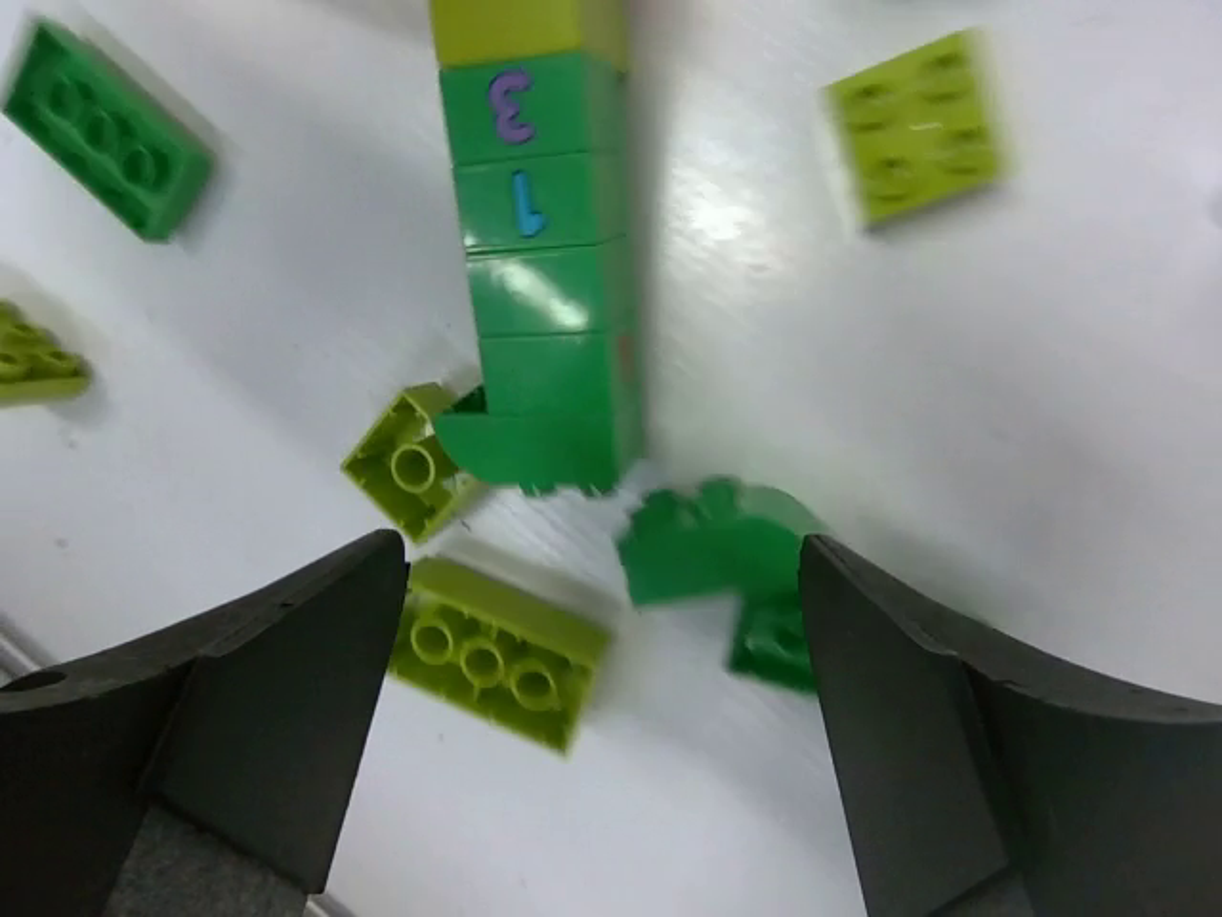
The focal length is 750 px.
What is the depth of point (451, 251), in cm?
21.2
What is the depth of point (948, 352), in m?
0.186
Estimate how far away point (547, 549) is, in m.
0.223
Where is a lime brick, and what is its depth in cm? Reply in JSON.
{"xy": [913, 125], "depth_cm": 16.1}
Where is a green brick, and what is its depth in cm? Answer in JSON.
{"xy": [96, 123], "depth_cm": 22.1}
